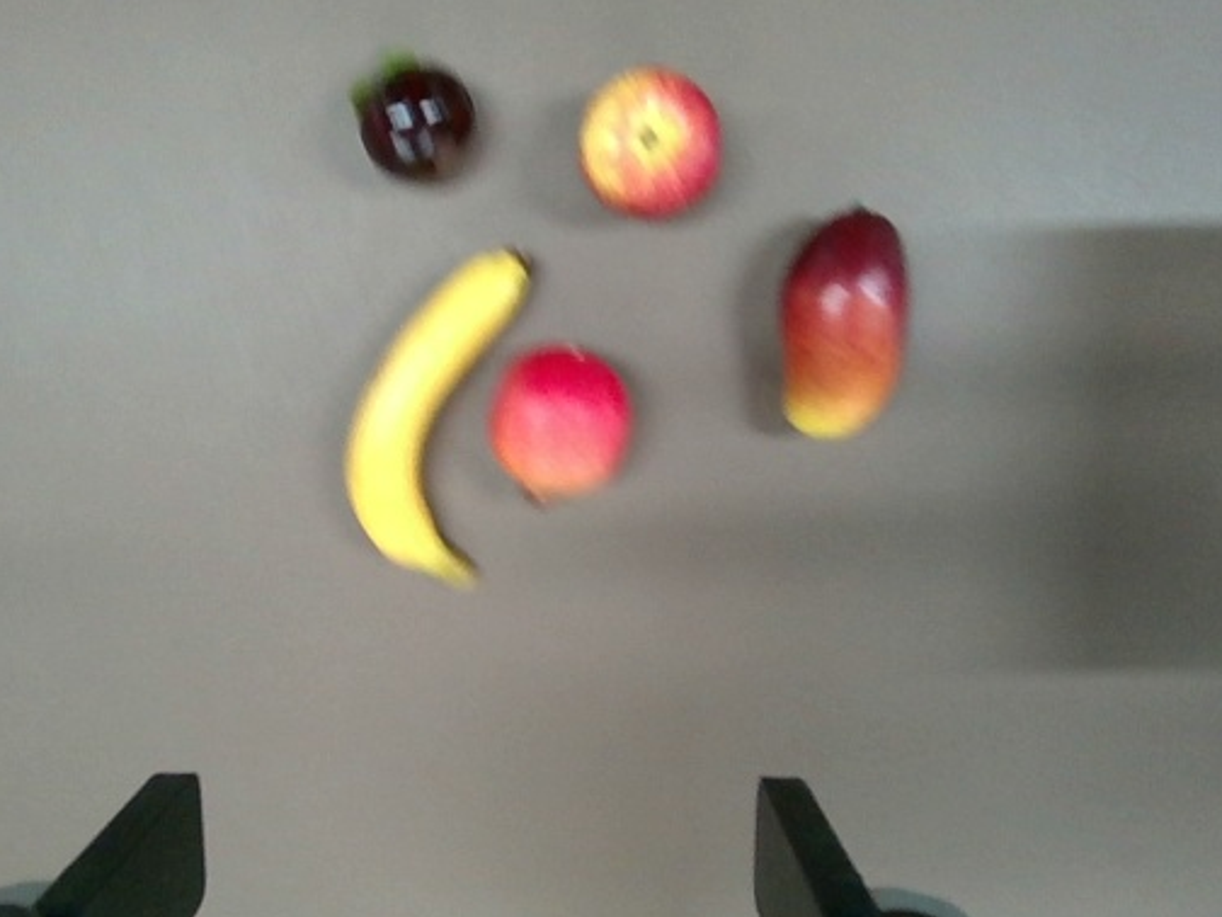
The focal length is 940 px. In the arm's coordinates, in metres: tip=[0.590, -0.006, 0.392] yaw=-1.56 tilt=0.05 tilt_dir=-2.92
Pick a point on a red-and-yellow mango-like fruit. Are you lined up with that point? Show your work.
Red-and-yellow mango-like fruit: at (847, 285)
Going straight down, the gripper lands at: (514, 487)
Gap right in the picture ≈ 0.174 m
Gap up in the picture ≈ 0.109 m
Picture right, in the arm's axes = (cos(yaw), sin(yaw)) = (cos(-1.56), sin(-1.56)) = (0.011, -1.000)
Picture up, in the arm's axes = (-sin(yaw), cos(yaw)) = (1.000, 0.011)
Move = gap right * picture right + gap up * picture up = 0.174 * (0.011, -1.000) + 0.109 * (1.000, 0.011) = (0.111, -0.173) m
Target = tip + move = (0.590, -0.006) + (0.111, -0.173) = (0.701, -0.179) m
Length of the move = sqrt(0.111^2 + (-0.173)^2) = 0.206 m
Lined up (within 0.02 m)? 0.206 >= 0.02, so no
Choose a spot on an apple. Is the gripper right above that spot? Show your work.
Apple: at (653, 127)
Going straight down, the gripper lands at: (514, 487)
Gap right in the picture ≈ 0.073 m
Gap up in the picture ≈ 0.185 m
Picture right, in the arm's axes = (cos(yaw), sin(yaw)) = (cos(-1.56), sin(-1.56)) = (0.011, -1.000)
Picture up, in the arm's axes = (-sin(yaw), cos(yaw)) = (1.000, 0.011)
Move = gap right * picture right + gap up * picture up = 0.073 * (0.011, -1.000) + 0.185 * (1.000, 0.011) = (0.186, -0.071) m
Target = tip + move = (0.590, -0.006) + (0.186, -0.071) = (0.776, -0.077) m
Length of the move = sqrt(0.186^2 + (-0.071)^2) = 0.199 m
Lined up (within 0.02 m)? 0.199 >= 0.02, so no
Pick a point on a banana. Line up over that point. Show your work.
Banana: at (478, 297)
Going straight down, the gripper lands at: (514, 487)
Gap right in the picture ≈ -0.016 m
Gap up in the picture ≈ 0.108 m
Picture right, in the arm's axes = (cos(yaw), sin(yaw)) = (cos(-1.56), sin(-1.56)) = (0.011, -1.000)
Picture up, in the arm's axes = (-sin(yaw), cos(yaw)) = (1.000, 0.011)
Move = gap right * picture right + gap up * picture up = -0.016 * (0.011, -1.000) + 0.108 * (1.000, 0.011) = (0.108, 0.017) m
Target = tip + move = (0.590, -0.006) + (0.108, 0.017) = (0.698, 0.011) m
Length of the move = sqrt(0.108^2 + 0.017^2) = 0.109 m
Lined up to begin with (within 0.02 m)? 0.109 >= 0.02, so no
